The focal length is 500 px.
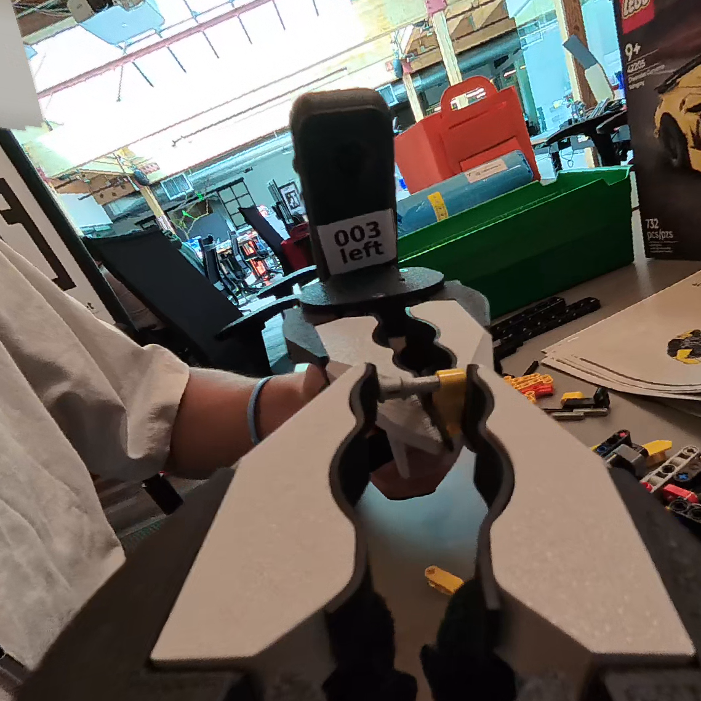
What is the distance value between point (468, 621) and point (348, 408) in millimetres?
144

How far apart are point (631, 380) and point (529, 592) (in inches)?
12.32

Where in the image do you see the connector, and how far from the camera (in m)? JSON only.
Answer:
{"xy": [448, 391], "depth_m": 0.140}

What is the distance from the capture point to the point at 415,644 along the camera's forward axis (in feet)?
0.68

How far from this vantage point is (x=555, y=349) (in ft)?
1.40

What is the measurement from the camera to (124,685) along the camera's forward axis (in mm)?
60

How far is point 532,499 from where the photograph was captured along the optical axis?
0.08m

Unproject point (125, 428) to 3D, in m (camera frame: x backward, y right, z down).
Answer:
(-0.402, -0.164, 0.064)

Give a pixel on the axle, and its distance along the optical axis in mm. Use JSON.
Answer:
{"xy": [407, 384], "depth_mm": 145}

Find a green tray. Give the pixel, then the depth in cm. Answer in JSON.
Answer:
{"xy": [528, 238], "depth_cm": 53.5}

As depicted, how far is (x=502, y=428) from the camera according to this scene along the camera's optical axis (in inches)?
3.92

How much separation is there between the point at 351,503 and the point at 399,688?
0.458ft

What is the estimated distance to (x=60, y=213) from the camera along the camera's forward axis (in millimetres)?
830

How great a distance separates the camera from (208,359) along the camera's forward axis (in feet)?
4.58

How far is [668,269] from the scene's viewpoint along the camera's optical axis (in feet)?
1.60

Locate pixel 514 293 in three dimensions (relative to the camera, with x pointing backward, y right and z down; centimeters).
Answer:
(-56.1, 19.3, -6.2)
